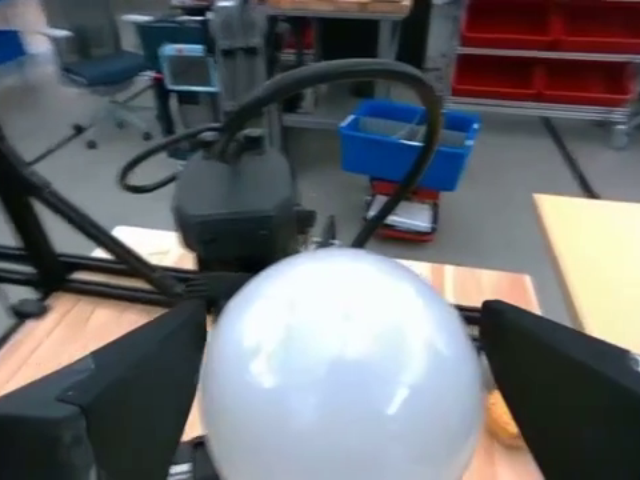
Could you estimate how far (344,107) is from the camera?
8.884 feet

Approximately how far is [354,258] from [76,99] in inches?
168.08

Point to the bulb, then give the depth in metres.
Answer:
[335,360], 0.087 metres

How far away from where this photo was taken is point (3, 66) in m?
3.619

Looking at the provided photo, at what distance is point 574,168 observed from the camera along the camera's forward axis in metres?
2.748

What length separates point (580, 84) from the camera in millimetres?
2956

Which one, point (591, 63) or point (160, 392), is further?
point (591, 63)

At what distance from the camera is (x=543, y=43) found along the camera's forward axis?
110.48 inches

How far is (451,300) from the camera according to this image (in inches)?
26.54

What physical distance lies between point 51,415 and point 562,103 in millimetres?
3509

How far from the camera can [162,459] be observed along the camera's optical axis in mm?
81

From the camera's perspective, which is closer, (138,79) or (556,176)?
(556,176)

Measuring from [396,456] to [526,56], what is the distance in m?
3.326

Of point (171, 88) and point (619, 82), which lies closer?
point (171, 88)

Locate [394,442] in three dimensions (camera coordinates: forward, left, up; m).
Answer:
(0.085, -0.014, -0.040)

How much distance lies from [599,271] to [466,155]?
1.142m

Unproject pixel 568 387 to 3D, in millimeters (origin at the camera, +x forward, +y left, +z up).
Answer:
(78, -44, -26)

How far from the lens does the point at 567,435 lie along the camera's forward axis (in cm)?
7.8
